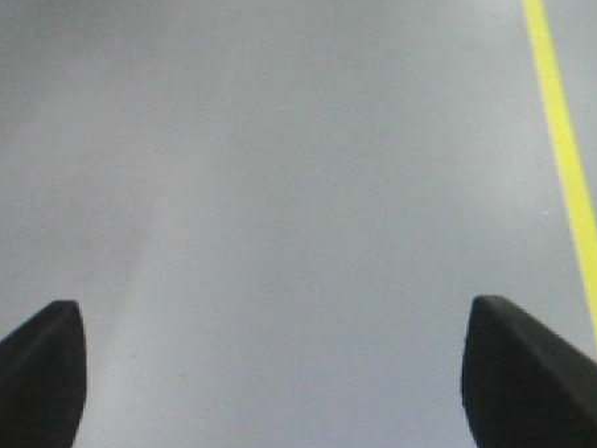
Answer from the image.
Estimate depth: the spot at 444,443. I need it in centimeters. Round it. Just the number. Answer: 115
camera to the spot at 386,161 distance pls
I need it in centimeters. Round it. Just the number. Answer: 155
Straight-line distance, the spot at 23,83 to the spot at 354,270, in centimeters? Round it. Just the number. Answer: 105
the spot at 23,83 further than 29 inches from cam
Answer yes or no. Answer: yes
